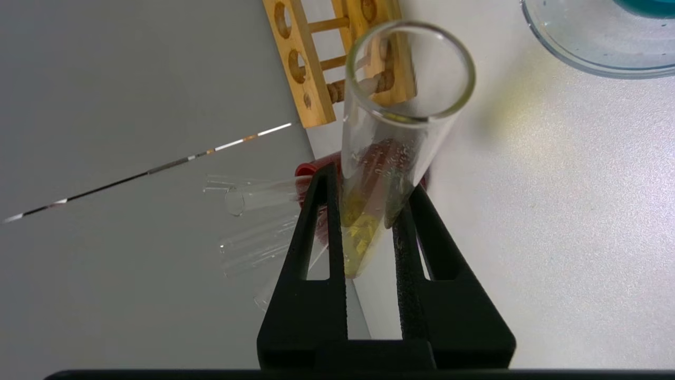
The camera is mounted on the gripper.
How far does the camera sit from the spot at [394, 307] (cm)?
44.1 cm
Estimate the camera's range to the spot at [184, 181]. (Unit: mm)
391 mm
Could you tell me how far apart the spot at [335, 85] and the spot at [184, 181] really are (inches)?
9.4 in
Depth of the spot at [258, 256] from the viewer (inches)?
17.6 in
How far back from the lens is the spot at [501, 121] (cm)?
21.7 cm
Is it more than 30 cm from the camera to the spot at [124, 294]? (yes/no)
yes
